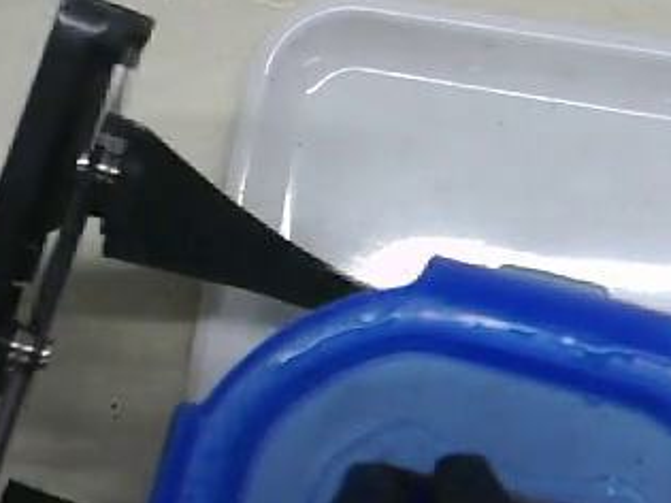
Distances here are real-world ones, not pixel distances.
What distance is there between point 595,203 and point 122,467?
0.159m

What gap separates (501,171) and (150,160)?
0.406 ft

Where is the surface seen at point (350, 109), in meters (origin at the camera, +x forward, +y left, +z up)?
(0.315, -0.005, 0.042)

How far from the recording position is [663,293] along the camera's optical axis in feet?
0.976

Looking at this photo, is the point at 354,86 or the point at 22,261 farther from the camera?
the point at 354,86

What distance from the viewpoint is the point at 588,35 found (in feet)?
0.982

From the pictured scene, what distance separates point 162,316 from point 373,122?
0.085m

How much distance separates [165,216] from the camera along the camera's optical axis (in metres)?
0.225

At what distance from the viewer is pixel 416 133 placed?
0.311 metres

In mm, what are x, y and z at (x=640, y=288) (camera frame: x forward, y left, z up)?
(298, -88, -11)

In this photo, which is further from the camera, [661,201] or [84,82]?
[661,201]

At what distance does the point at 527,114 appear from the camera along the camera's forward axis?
0.308 m

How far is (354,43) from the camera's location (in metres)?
0.314

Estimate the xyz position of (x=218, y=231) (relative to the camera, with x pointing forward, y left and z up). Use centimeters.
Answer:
(23.1, 2.6, 0.4)

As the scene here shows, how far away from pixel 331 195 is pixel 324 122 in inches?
0.86

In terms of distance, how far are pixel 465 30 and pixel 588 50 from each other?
0.036 metres

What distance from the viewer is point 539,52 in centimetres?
30.3

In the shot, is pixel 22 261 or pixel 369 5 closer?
pixel 22 261

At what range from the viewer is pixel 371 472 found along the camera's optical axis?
111 mm

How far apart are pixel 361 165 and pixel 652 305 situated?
0.309 feet

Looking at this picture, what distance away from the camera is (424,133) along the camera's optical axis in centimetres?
31.1
